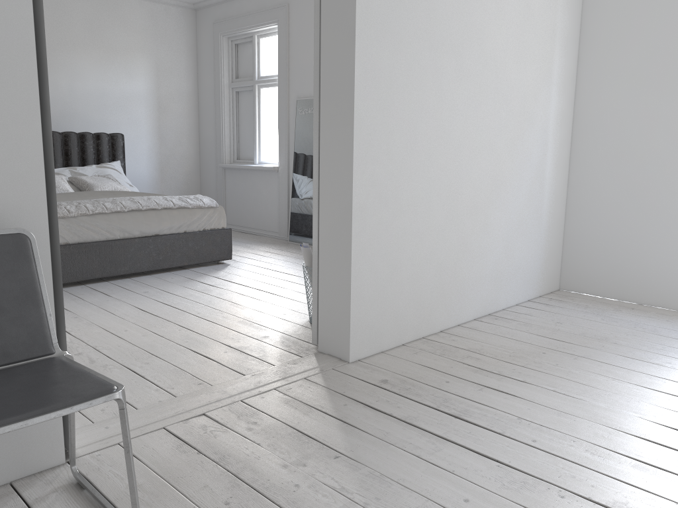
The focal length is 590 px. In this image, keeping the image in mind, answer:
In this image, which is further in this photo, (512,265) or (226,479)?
(512,265)

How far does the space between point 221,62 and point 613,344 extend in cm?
569

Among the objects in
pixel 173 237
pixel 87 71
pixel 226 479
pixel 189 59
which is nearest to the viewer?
pixel 226 479

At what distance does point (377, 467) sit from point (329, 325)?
1079 millimetres

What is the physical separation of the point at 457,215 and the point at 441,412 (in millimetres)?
1348

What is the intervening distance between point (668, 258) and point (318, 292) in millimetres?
2471

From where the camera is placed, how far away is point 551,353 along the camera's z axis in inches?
119

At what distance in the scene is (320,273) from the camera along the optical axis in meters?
2.94

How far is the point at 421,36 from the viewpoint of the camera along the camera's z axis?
2.92 m

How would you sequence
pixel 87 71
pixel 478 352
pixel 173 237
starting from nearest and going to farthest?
1. pixel 478 352
2. pixel 173 237
3. pixel 87 71

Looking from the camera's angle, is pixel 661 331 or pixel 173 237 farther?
pixel 173 237

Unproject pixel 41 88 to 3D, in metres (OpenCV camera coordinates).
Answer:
(-0.91, -0.50, 1.79)

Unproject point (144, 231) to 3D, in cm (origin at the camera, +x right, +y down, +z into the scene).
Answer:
(-153, -16, 461)

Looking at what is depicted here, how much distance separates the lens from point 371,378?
8.78ft

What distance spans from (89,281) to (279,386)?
2566 millimetres

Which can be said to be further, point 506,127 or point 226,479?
point 506,127

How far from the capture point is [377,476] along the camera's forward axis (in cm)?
187

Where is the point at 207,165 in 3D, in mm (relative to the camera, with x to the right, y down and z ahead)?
(-1715, -1135, 7663)

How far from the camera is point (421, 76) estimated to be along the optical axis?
2.96 m

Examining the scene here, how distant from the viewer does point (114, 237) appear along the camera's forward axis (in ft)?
14.7

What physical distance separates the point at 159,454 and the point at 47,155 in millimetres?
1041

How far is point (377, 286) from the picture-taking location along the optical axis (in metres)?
2.93

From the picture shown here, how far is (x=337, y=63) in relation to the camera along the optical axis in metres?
2.69
